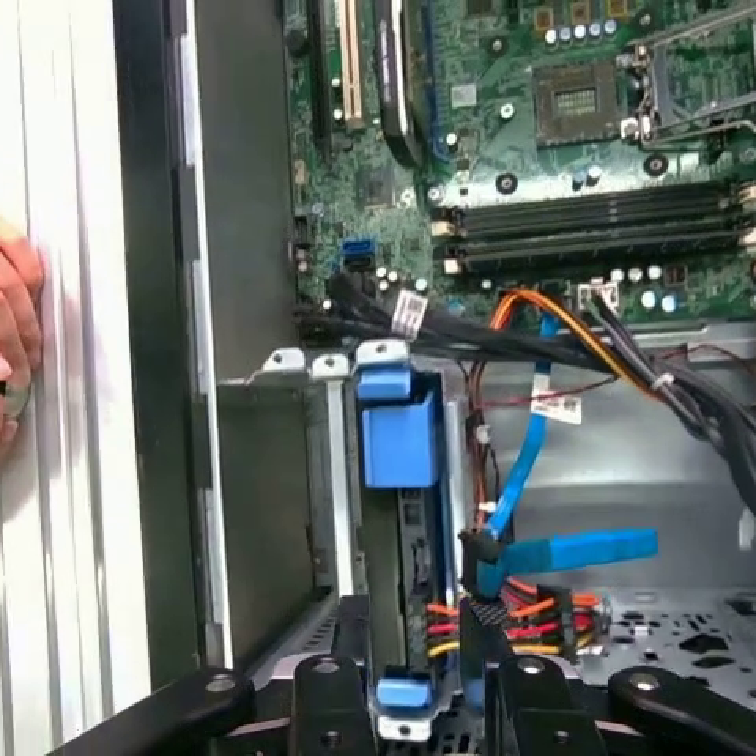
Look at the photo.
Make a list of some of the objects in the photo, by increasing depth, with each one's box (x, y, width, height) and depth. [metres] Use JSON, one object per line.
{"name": "blue plastic drive bracket", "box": [375, 677, 57, 32], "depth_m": 0.201}
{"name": "blue plastic drive bracket", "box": [358, 365, 81, 125], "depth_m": 0.203}
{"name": "black RAM slot", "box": [452, 184, 285, 54], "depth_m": 0.310}
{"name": "black RAM slot", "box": [306, 0, 26, 164], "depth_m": 0.348}

